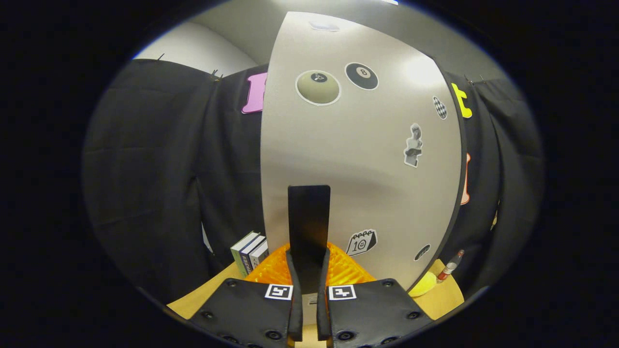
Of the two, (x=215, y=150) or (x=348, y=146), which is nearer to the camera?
(x=348, y=146)

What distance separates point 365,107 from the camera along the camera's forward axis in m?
0.146

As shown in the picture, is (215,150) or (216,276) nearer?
(216,276)

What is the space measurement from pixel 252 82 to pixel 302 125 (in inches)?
38.05

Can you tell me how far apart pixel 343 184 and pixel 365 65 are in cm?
17.0

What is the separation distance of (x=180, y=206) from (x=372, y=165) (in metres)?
1.055

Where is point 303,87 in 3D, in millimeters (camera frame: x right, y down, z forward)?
(-10, -103, 130)

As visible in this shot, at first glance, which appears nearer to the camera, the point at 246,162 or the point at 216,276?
the point at 216,276

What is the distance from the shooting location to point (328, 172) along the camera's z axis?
147 mm

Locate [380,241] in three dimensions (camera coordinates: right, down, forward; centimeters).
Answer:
(8.7, 9.2, 17.9)

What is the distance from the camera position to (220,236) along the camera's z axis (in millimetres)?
895

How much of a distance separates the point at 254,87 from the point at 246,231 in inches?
39.50

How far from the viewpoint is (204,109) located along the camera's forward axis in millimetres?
842

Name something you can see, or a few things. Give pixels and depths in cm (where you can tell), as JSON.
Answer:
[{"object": "desk", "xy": [202, 295]}, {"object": "small bottle", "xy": [450, 266]}, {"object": "cabinet door", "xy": [357, 159], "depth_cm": 15.2}]

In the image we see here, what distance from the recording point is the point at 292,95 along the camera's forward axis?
129 millimetres

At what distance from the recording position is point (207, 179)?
2.879 ft

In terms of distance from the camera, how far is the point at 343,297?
58mm

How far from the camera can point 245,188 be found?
32.09 inches
